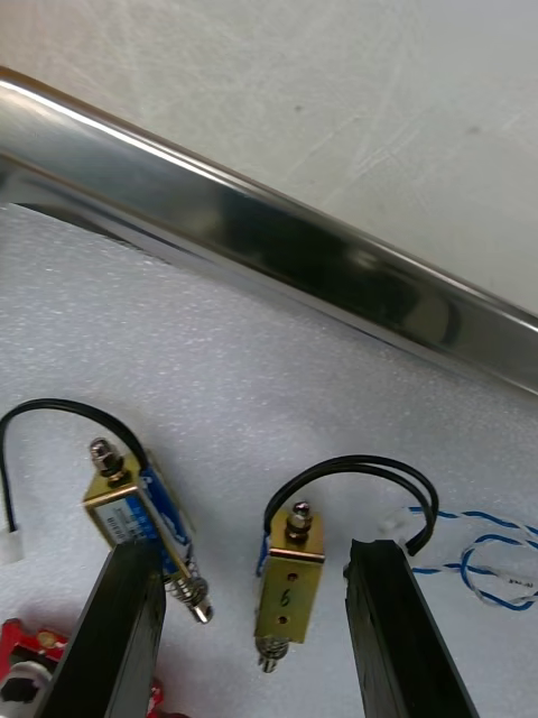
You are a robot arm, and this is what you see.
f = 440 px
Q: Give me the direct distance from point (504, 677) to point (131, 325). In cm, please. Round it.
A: That's roughly 15 centimetres.
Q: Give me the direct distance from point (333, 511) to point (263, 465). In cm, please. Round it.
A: That's roughly 2 centimetres.
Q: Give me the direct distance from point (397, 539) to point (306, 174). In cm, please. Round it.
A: That's roughly 10 centimetres.
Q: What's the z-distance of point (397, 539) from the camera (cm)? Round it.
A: 12 centimetres or so.
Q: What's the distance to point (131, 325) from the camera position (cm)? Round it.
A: I'd estimate 10 centimetres.
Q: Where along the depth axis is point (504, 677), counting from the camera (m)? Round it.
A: Roughly 0.14 metres from the viewpoint.
